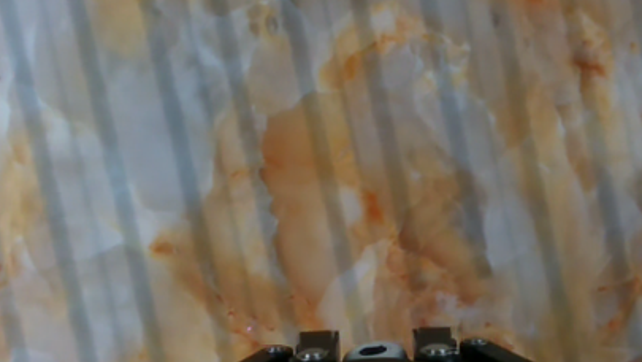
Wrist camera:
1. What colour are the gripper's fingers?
The gripper's fingers are black.
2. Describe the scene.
A stone-like surface with irregular patches fills the view, crossed by slanting darker bands. The tips of a dark gripper with metal fasteners show at the bottom edge. Nothing else is clearly lying on the surface.
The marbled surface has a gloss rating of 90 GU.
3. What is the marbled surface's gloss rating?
The marbled surface's gloss rating is 90 GU.
4. Find the distance between the marbled sheet located at 374,100 and the camera. Round it. Tell me briefly.
Roughly 42 centimeters from the viewpoint.
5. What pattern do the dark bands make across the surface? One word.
Stripes
6. Please estimate how far the point at 525,342 lies from the point at 27,34. Round it. Tell me briefly.
Straight line: 34 centimeters.
7. need distance the point at 187,84 to the marbled sheet located at 374,100
Round it. Tell me briefly.
Straight line: 11 centimeters.
